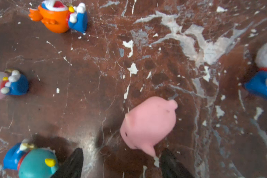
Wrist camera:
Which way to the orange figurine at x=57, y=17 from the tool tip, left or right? Hmm, left.
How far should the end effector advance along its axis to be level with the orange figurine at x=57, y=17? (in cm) About 6.2 cm along the axis.
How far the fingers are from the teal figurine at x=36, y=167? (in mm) approx 71 mm
